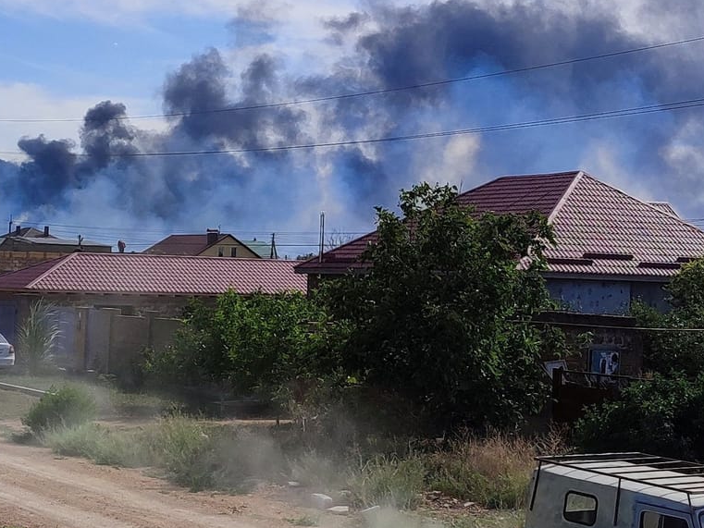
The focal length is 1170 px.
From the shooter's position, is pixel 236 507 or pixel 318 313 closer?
pixel 236 507

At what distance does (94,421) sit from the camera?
1050 inches

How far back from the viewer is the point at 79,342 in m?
41.6

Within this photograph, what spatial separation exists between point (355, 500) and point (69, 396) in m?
9.72

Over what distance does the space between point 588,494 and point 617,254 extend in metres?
21.9

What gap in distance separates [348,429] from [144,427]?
6081mm

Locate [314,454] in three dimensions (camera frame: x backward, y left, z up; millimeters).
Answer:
(-22454, 724, -3678)

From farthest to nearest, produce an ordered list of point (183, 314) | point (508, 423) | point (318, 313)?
point (183, 314) > point (318, 313) > point (508, 423)

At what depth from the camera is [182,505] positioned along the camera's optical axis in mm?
19189

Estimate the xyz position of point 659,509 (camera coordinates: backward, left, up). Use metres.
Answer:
(-10.36, -2.76, -2.21)

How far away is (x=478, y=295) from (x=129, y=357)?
18.6m

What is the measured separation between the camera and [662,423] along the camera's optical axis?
2030 cm

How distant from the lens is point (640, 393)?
2083cm

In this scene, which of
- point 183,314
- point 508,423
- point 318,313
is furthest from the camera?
point 183,314

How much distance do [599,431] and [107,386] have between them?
19.7m

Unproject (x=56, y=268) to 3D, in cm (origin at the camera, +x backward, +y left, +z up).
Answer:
(-4595, 1150, -19)

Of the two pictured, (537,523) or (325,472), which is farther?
(325,472)

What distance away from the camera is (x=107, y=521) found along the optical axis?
17.6 m

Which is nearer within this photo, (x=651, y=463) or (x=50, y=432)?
(x=651, y=463)

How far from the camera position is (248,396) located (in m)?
33.4

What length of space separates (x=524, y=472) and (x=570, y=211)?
1526 centimetres

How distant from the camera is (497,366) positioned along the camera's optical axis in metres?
22.9

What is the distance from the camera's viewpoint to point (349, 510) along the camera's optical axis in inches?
742
